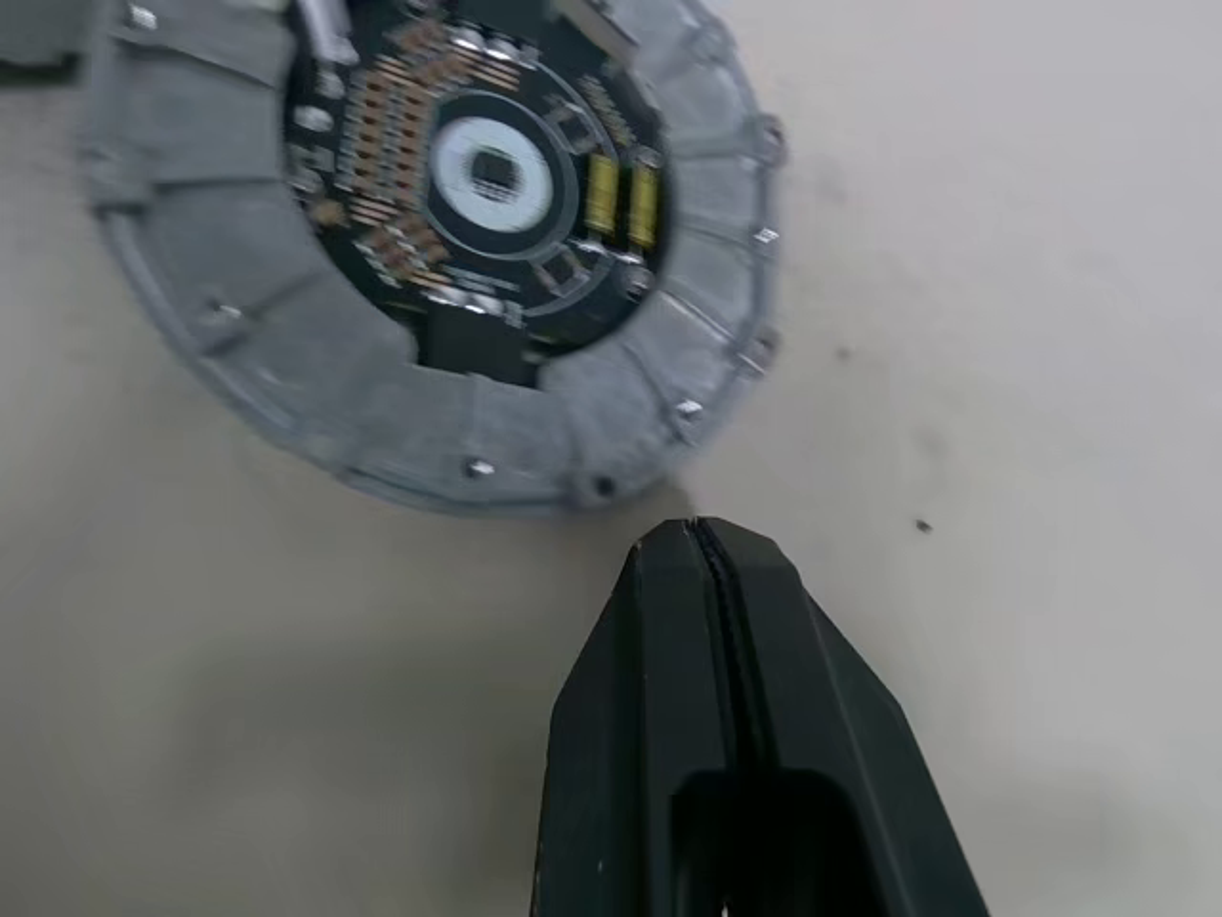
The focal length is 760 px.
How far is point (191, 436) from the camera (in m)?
0.082
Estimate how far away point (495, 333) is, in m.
0.091
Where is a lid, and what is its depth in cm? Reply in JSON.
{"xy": [478, 411], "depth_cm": 8.7}
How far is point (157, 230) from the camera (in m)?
0.077
